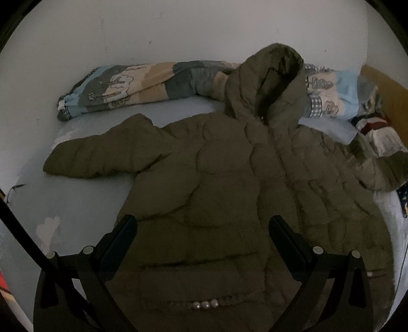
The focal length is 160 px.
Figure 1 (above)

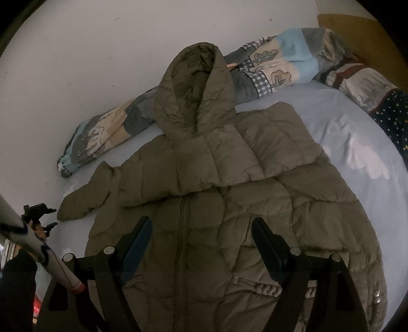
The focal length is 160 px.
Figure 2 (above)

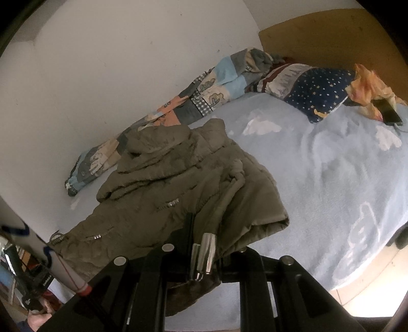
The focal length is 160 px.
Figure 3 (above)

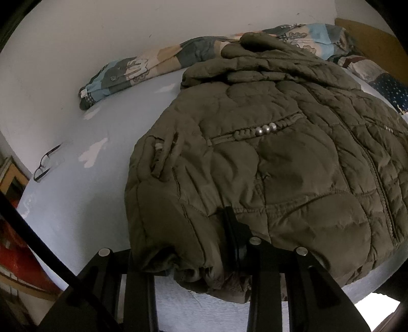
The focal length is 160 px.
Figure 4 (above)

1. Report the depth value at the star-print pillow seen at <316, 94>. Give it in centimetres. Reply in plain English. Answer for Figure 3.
The distance from the camera to the star-print pillow seen at <316, 94> is 37.3 cm.
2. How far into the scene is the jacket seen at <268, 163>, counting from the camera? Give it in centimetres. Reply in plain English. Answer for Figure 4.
The jacket seen at <268, 163> sits 13.7 cm from the camera.
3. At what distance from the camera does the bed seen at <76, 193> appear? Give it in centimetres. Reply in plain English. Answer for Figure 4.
From where the picture was taken, the bed seen at <76, 193> is about 21.5 cm away.
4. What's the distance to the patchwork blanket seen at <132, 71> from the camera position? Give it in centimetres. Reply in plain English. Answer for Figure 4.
The z-distance from the camera to the patchwork blanket seen at <132, 71> is 60.4 cm.
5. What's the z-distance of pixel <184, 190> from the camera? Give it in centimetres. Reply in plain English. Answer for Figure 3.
The camera depth at pixel <184, 190> is 33.3 cm.
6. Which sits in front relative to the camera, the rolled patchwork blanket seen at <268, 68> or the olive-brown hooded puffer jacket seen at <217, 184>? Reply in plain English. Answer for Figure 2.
Between the rolled patchwork blanket seen at <268, 68> and the olive-brown hooded puffer jacket seen at <217, 184>, the one that comes first in depth is the olive-brown hooded puffer jacket.
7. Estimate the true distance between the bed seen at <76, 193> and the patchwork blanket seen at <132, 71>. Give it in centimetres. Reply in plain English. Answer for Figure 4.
As the crow flies, the bed seen at <76, 193> to the patchwork blanket seen at <132, 71> is 66.5 cm.
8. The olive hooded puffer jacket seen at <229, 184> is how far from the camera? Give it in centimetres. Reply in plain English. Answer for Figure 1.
The estimated depth of the olive hooded puffer jacket seen at <229, 184> from the camera is 23.5 cm.
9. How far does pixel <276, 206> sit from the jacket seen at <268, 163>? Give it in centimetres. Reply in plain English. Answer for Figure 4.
The 3D distance between the jacket seen at <268, 163> and pixel <276, 206> comes to 4.3 cm.
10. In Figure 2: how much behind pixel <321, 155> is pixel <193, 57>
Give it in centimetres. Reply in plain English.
Seen from the camera, pixel <193, 57> lies further off than pixel <321, 155> by about 19.3 cm.
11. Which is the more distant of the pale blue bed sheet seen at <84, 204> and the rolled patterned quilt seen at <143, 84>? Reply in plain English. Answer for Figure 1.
Ranking the pale blue bed sheet seen at <84, 204> and the rolled patterned quilt seen at <143, 84> by depth, the farther comes out as the rolled patterned quilt.
